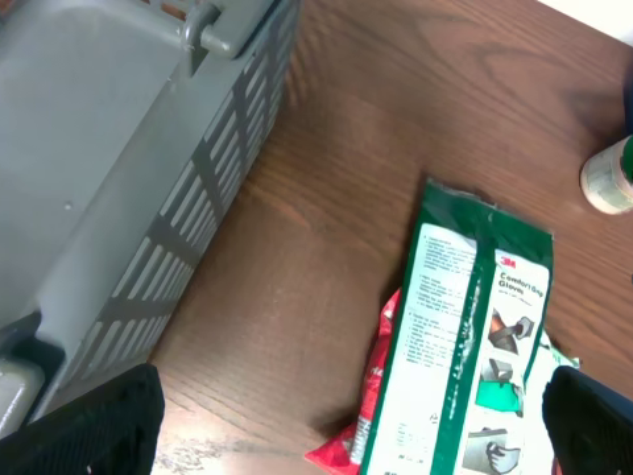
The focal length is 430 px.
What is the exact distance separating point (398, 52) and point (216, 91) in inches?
11.93

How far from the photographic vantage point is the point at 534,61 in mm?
453

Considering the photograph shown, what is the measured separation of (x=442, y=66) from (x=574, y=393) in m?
0.427

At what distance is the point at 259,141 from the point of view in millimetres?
346

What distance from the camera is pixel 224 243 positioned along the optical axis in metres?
0.387

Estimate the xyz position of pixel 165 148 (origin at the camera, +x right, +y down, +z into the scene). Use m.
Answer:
(-0.065, -0.039, 0.192)

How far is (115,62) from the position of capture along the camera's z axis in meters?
0.409

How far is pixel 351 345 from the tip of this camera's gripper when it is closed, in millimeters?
291

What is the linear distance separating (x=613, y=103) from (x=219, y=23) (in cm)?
45.9

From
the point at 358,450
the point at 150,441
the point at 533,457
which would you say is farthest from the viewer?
the point at 533,457

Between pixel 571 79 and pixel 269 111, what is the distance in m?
0.352

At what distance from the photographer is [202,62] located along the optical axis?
0.200 metres

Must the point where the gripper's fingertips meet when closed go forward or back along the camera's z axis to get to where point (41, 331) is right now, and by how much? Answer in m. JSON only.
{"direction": "forward", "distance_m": 0.078}

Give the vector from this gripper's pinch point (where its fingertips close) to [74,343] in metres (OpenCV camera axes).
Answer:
(-0.100, 0.007, 0.078)

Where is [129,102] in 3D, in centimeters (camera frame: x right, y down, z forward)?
(-16.9, -12.3, 40.2)

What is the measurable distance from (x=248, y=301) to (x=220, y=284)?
2.8cm

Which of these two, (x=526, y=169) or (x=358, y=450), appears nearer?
(x=358, y=450)

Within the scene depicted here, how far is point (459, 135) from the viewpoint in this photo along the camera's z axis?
42.7 centimetres

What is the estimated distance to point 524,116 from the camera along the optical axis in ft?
1.438

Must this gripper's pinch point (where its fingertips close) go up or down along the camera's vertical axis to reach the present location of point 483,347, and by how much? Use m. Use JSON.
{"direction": "down", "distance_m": 0.056}

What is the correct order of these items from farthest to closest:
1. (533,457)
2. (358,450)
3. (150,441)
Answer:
(533,457), (358,450), (150,441)

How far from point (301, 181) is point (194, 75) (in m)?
0.211

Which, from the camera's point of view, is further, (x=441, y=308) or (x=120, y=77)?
(x=120, y=77)

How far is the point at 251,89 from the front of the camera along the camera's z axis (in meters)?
0.237

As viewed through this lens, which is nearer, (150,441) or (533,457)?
(150,441)

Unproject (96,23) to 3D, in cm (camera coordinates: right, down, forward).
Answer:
(-20.5, -20.1, 41.5)

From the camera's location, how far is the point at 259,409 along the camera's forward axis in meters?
0.362
